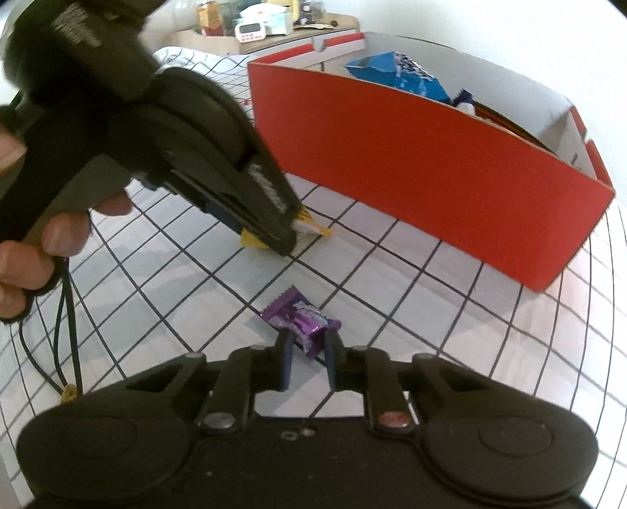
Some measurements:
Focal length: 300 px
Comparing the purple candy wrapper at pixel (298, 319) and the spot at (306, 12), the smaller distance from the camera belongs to the purple candy wrapper at pixel (298, 319).
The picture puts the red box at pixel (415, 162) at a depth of 181 millimeters.
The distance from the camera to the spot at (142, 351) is 164 millimeters.
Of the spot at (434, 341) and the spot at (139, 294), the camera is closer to the spot at (434, 341).
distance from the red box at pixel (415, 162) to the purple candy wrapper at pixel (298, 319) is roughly 124 millimeters
